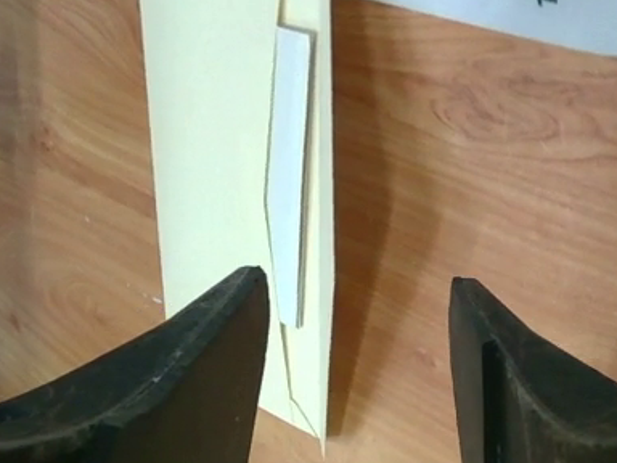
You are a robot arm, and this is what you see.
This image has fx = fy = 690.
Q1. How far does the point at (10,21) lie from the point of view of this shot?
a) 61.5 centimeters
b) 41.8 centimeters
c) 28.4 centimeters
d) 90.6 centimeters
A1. b

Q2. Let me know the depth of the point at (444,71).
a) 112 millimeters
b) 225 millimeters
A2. b

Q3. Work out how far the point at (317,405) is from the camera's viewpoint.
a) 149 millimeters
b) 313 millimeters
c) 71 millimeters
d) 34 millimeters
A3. b

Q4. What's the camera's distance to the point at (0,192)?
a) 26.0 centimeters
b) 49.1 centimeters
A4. b

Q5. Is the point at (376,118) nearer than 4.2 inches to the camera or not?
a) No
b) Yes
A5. a

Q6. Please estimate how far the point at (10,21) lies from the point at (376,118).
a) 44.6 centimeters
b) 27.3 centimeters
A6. b

